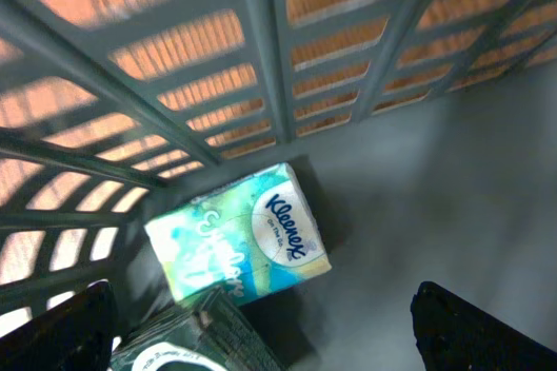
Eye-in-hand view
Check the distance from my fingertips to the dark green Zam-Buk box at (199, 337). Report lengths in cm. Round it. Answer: 5 cm.
